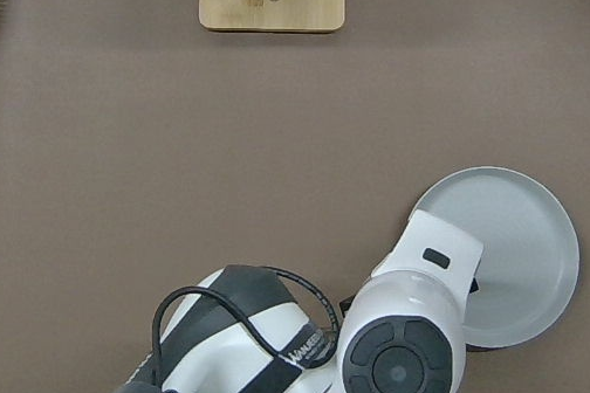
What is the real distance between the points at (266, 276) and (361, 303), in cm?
7.6
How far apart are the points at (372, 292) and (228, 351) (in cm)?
10.5
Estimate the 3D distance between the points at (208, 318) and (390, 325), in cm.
12.4
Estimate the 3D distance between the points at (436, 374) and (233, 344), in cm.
13.7
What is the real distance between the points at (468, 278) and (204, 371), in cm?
22.7
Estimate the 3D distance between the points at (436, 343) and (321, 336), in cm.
10.6
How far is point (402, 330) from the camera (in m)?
0.506
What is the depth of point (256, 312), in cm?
55.9
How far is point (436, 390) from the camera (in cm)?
49.8
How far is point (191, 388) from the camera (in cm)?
52.0
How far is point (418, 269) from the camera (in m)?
0.639
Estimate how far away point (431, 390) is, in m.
0.498
